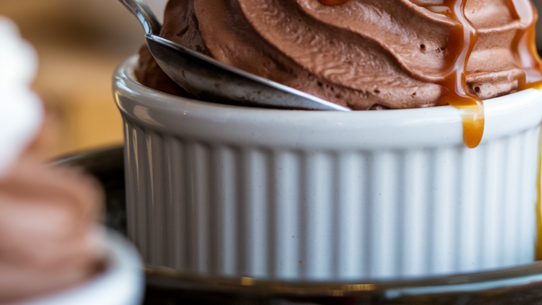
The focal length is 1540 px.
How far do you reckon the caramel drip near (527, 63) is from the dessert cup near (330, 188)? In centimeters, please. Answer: 5.2
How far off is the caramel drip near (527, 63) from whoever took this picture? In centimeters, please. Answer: 31.7
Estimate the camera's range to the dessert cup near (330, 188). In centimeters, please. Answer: 29.3
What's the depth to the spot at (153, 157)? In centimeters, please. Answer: 30.4
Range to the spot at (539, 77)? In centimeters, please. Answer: 31.7
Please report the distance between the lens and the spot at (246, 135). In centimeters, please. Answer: 28.9
